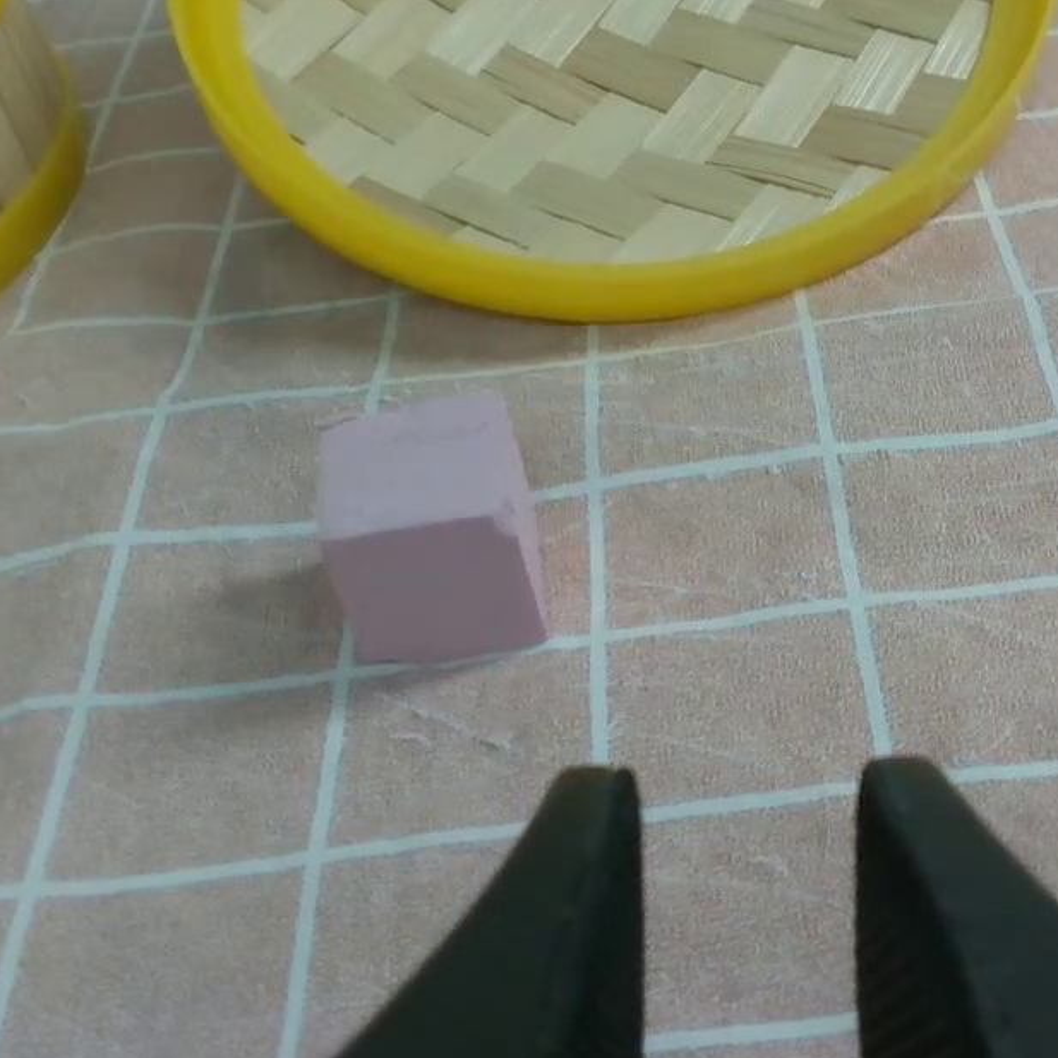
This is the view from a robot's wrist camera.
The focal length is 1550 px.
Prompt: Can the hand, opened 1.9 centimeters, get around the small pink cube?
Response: No.

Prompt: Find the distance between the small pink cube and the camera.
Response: 26.3 centimeters.

